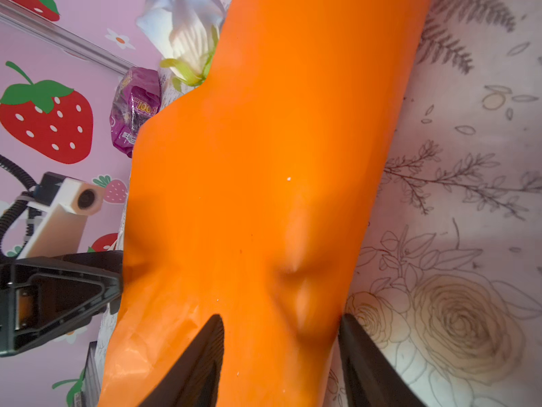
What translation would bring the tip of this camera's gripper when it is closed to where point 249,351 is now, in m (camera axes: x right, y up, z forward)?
(-0.015, -0.032, 0.040)

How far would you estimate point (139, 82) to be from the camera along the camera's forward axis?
1.613 feet

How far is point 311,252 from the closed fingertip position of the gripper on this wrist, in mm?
32

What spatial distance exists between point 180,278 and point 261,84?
0.161 metres

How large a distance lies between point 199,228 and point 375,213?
12.8 centimetres

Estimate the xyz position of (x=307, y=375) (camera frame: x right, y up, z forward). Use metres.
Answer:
(0.016, -0.070, 0.099)

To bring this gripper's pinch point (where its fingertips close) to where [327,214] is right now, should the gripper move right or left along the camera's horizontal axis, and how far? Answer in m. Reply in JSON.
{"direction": "right", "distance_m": 0.020}

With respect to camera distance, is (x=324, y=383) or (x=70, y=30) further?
(x=70, y=30)

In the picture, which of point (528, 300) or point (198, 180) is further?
point (198, 180)

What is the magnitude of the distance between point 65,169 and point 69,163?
0.054 feet

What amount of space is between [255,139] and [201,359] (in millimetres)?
93

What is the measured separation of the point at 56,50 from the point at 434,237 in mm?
859

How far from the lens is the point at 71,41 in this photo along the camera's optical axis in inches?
22.99

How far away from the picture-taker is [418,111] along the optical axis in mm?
118

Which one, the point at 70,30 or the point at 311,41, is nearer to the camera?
the point at 311,41

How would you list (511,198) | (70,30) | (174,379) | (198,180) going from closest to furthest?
1. (174,379)
2. (511,198)
3. (198,180)
4. (70,30)

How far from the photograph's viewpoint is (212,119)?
0.539 feet

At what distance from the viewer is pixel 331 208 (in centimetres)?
9.4

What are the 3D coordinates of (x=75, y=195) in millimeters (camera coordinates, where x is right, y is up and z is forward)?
(-196, 8, 240)

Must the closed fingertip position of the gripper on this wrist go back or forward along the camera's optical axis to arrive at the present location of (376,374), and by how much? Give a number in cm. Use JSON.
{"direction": "back", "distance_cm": 3.3}

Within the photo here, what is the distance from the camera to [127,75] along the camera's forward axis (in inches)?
20.96

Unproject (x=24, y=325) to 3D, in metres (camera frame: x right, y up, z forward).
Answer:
(-0.192, -0.089, 0.190)

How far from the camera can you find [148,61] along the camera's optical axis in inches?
24.57

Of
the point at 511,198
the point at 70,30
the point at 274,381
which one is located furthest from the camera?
the point at 70,30

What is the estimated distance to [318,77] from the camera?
0.302 ft

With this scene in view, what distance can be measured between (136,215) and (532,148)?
29.7 centimetres

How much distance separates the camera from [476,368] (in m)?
0.089
